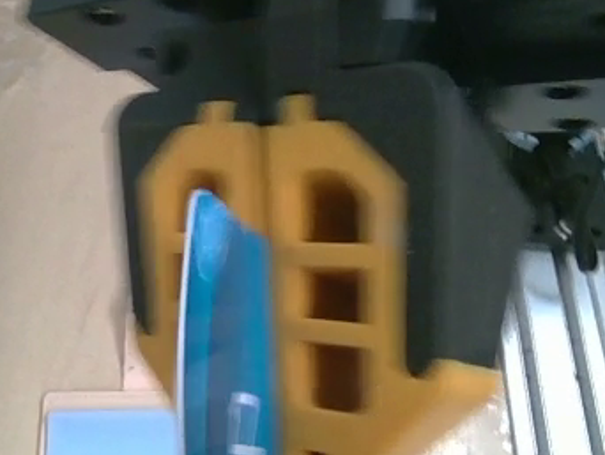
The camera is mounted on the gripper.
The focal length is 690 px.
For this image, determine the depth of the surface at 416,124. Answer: approx. 3.5 in
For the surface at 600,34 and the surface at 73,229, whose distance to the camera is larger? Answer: the surface at 73,229
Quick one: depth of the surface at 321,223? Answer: approx. 4.0 in
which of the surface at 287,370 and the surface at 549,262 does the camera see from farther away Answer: the surface at 549,262
